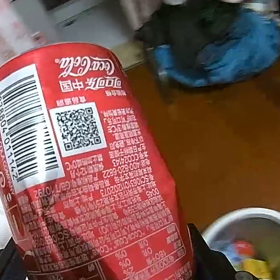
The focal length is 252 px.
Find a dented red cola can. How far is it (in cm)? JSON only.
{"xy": [83, 185], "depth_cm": 7.7}
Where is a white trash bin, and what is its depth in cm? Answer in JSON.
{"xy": [259, 244], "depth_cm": 50.4}
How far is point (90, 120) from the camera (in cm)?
8.1
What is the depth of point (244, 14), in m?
0.763
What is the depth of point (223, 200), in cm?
72.8
